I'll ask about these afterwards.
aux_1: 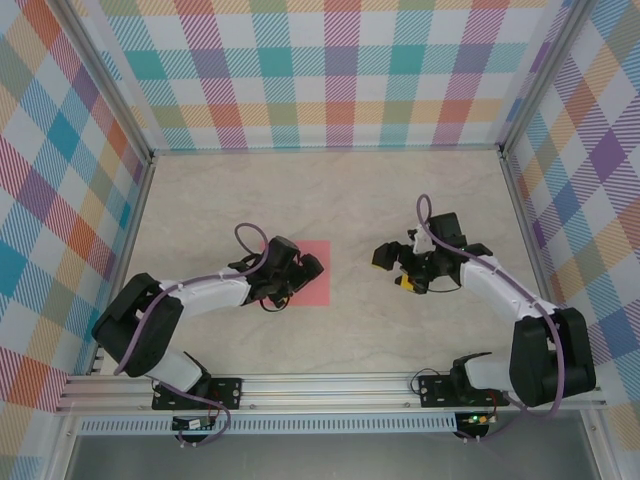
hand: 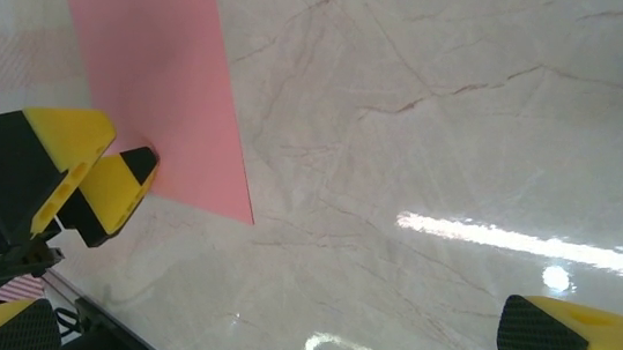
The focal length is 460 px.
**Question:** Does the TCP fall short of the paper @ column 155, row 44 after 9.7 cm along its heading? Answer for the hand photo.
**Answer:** Yes.

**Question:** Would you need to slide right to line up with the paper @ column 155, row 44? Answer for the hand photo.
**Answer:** No.

